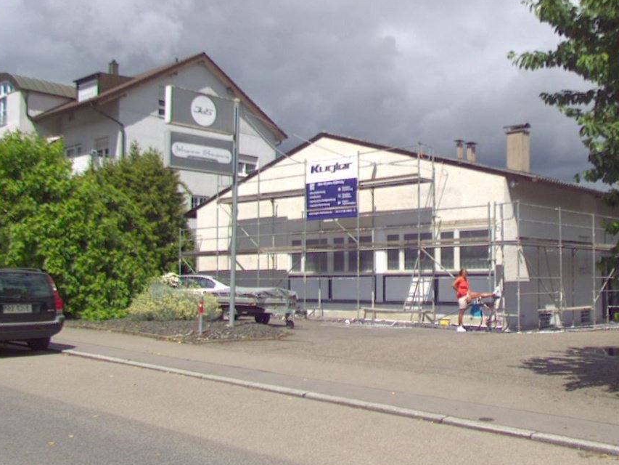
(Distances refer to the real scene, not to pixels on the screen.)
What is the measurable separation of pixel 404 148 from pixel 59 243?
10.3m

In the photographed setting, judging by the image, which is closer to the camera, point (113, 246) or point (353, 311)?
point (113, 246)

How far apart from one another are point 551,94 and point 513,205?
1324cm

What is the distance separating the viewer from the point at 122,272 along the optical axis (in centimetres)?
1944

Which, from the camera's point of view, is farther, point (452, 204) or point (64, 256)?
point (452, 204)

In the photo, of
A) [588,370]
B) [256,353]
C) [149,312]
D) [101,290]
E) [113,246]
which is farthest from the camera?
[113,246]

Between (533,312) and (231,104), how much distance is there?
11.5 metres

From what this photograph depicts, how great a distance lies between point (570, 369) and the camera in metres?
10.00

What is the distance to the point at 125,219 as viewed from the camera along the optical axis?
2097cm

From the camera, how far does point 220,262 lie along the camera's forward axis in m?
30.3

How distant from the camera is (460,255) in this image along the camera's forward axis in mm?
22007

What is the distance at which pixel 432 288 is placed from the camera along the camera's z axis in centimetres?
2266

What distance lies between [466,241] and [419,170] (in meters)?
3.65

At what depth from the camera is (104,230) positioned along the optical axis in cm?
1976

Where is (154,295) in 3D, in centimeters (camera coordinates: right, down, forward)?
(-364, 145, 1765)

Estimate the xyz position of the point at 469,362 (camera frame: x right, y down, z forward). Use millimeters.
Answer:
(2505, 1979, 11134)

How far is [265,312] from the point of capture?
64.2 ft

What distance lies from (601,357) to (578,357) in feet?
1.97

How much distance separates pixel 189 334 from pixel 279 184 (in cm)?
1368

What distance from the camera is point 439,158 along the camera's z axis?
74.1ft

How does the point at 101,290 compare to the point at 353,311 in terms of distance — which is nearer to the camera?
the point at 101,290

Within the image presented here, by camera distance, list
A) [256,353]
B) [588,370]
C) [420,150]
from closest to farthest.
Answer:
1. [588,370]
2. [256,353]
3. [420,150]

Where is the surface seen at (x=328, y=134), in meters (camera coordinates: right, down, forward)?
(0.72, -3.43, 26.27)
